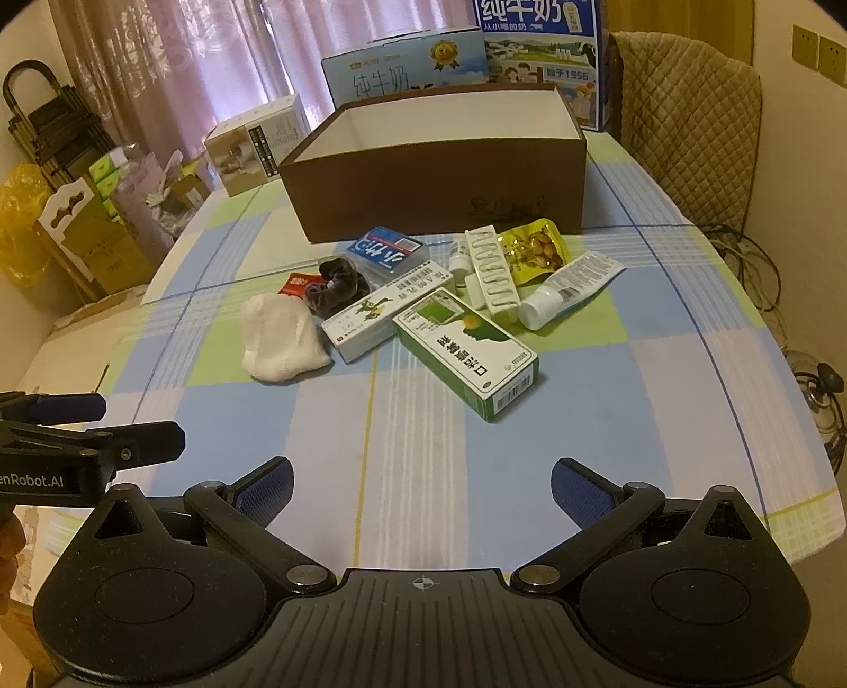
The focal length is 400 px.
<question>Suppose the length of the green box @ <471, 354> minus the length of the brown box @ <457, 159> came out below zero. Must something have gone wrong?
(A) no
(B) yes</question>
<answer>A</answer>
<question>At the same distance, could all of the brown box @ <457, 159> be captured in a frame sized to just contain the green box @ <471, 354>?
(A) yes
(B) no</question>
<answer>B</answer>
